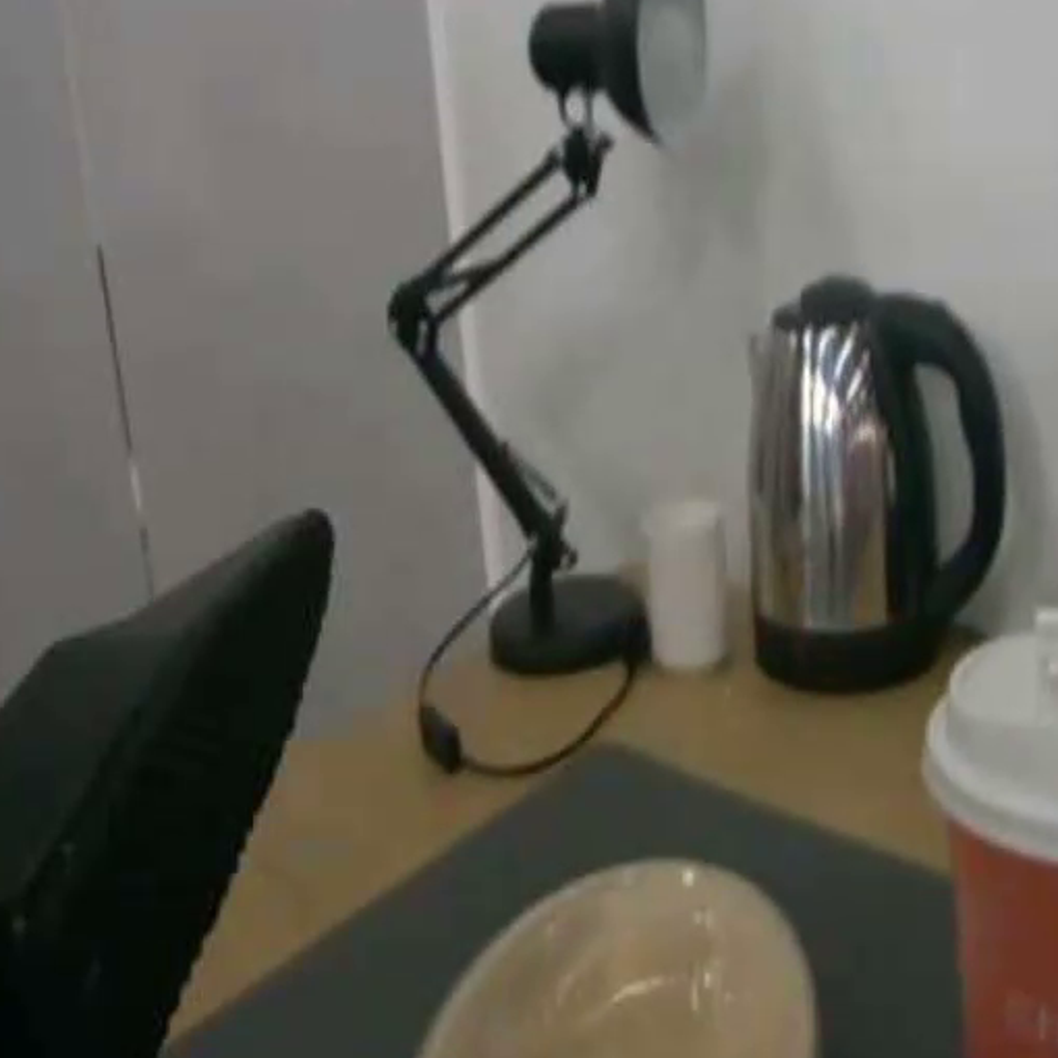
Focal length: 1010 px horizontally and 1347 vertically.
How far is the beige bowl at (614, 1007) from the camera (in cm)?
41.4
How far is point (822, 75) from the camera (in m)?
0.845
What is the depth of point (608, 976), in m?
0.457
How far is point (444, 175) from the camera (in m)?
1.253
